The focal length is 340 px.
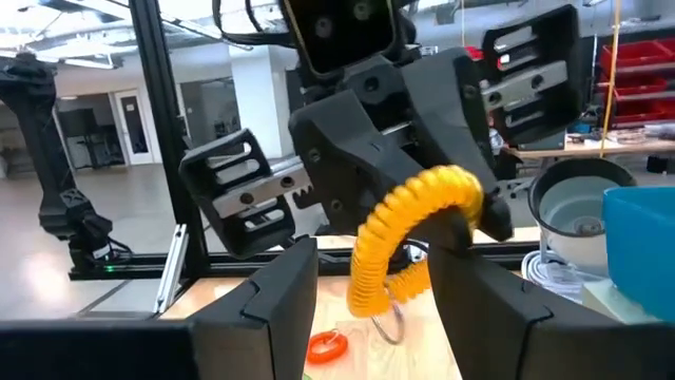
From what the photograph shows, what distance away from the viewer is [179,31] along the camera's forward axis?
15.050 ft

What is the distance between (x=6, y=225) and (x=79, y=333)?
568.1 cm

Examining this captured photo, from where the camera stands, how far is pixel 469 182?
84 millimetres

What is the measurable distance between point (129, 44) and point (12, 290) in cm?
340.3

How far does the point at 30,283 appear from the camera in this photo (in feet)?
8.643

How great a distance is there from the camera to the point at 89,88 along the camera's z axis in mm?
4610

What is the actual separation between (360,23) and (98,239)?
2.404ft

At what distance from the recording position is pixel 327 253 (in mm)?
633

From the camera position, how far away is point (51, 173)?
60.7 centimetres

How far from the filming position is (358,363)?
390mm

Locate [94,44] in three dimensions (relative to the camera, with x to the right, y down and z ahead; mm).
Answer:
(-3277, -1961, 4506)

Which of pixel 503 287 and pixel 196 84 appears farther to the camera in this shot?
pixel 196 84

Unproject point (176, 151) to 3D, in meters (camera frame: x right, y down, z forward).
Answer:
(-0.278, -0.068, 0.579)

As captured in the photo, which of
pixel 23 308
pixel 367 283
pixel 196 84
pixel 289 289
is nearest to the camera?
pixel 289 289

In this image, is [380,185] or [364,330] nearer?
[380,185]

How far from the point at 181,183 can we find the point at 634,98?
14.484 ft

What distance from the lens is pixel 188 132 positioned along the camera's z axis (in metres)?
0.589

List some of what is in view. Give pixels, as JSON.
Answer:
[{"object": "orange ring band", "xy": [413, 238]}]
